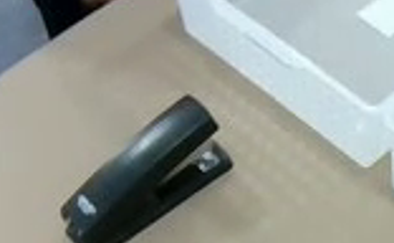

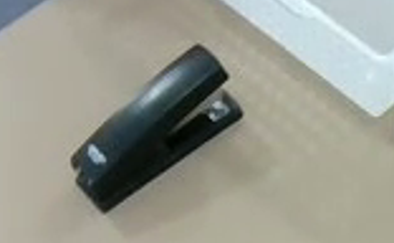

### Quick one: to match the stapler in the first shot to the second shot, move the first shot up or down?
up

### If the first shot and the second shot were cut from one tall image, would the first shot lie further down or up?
up

